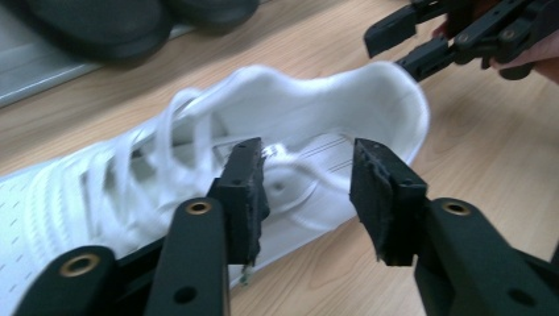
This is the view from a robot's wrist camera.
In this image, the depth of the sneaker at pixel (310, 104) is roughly 0.181 m.
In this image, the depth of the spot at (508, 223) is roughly 0.249 m.
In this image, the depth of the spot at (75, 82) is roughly 0.222 m.
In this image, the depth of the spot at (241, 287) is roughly 0.182 m.
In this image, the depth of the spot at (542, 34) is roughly 0.168 m.
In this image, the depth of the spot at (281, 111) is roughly 0.176 m.
